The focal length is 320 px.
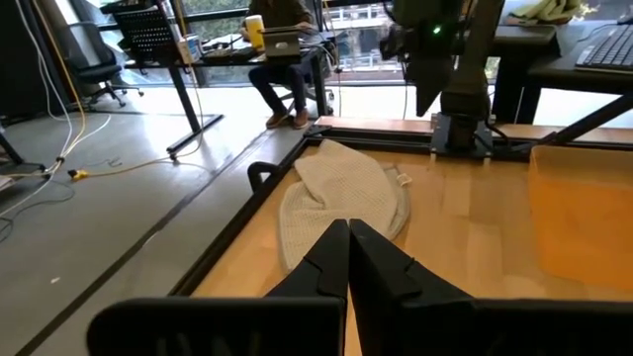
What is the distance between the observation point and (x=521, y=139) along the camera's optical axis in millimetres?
690

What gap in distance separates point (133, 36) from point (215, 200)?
136.9 centimetres

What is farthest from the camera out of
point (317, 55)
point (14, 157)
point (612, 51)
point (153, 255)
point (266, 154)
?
point (14, 157)

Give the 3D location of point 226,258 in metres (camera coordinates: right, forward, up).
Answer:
(-0.159, 0.543, -0.131)

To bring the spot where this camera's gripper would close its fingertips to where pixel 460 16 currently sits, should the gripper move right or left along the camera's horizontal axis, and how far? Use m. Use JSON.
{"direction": "right", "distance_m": 0.186}

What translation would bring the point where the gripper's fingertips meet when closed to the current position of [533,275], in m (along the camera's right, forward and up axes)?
(0.285, 0.328, -0.110)

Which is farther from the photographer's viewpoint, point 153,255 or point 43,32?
point 43,32

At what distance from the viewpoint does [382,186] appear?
0.622 meters

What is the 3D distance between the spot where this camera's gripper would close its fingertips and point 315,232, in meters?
0.451

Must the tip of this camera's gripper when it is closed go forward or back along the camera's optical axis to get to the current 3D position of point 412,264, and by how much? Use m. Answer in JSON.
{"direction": "back", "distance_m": 0.037}

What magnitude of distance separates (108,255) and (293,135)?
1729 millimetres

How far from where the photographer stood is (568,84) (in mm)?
859

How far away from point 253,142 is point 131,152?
4.329 feet

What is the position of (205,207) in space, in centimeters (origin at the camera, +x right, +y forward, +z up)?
(-81.7, 228.9, -18.2)

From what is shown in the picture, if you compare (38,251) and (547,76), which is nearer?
(547,76)

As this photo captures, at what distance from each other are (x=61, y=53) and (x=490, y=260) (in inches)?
230.81

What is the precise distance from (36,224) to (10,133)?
2866 mm

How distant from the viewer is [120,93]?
499.6cm

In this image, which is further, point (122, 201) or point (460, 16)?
point (122, 201)

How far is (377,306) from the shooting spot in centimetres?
7.4

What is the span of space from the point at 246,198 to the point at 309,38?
3.957 ft

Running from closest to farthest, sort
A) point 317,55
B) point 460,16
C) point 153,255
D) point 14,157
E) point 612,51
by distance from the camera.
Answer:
point 460,16 → point 612,51 → point 153,255 → point 317,55 → point 14,157

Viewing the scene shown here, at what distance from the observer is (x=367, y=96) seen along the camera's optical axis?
3215 mm

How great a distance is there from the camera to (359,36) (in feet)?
10.915

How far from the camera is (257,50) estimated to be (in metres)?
2.227

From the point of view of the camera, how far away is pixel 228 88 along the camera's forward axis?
4506 millimetres

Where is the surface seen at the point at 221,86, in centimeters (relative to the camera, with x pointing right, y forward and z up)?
(-139.9, 454.3, 135.4)
